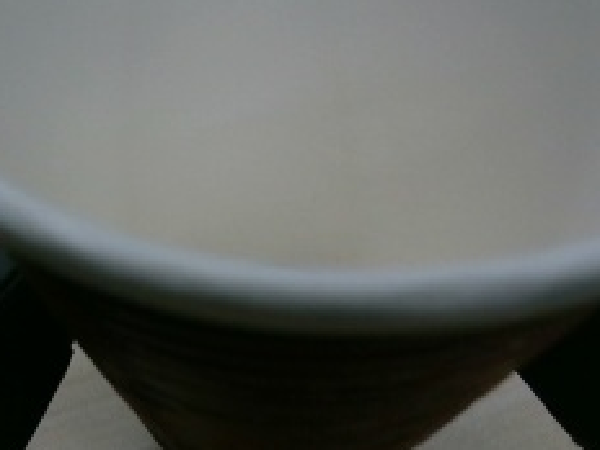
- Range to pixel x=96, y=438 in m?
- around 0.130 metres
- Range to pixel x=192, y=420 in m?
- around 0.072 metres
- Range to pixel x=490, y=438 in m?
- around 0.139 metres
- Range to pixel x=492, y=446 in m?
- around 0.137 metres
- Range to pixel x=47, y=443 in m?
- around 0.128 metres
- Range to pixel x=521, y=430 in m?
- around 0.140 metres
